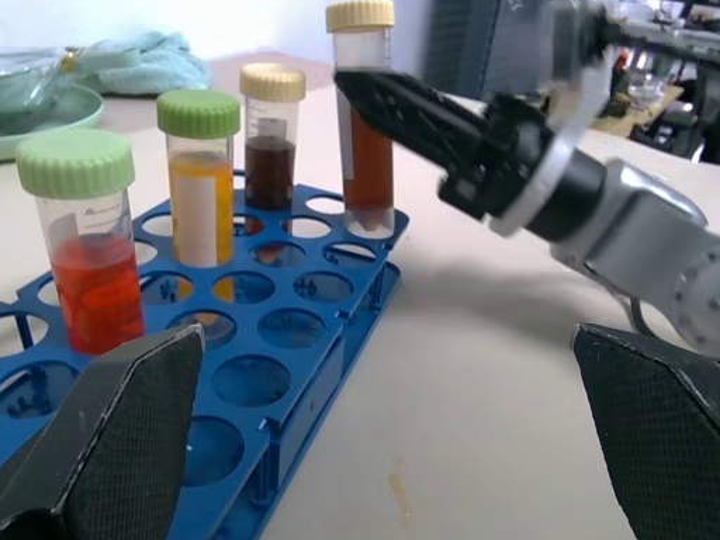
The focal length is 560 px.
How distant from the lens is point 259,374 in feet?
0.670

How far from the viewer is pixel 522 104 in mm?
271

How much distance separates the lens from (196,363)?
9.4cm

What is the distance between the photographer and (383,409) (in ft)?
0.808

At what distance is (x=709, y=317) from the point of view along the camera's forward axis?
0.871 ft

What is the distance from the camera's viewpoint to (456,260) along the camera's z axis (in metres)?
0.372

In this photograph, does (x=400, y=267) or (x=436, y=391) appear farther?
(x=400, y=267)

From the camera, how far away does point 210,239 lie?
252 mm

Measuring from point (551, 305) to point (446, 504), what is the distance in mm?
167

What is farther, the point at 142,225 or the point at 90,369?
the point at 142,225

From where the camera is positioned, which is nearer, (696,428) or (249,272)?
(696,428)

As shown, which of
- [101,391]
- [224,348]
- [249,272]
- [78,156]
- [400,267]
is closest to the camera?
[101,391]

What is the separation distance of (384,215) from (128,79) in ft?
1.501

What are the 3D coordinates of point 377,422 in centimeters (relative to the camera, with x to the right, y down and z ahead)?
(0.7, 6.7, 23.9)

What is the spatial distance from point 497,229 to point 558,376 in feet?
0.263

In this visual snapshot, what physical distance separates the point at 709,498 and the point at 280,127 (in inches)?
10.41

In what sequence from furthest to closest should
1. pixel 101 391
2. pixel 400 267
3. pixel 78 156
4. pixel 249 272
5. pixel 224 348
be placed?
pixel 400 267 > pixel 249 272 > pixel 224 348 > pixel 78 156 > pixel 101 391

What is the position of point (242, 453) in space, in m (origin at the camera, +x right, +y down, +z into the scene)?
(-0.037, 0.057, 0.169)

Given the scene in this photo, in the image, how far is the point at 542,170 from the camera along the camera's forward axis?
262 mm

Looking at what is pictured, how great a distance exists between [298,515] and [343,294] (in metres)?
0.099

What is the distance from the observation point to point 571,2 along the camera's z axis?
0.809ft

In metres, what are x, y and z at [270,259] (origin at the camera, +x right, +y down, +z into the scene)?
(-0.045, -0.005, 0.278)

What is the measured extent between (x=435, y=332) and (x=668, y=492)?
22.7cm
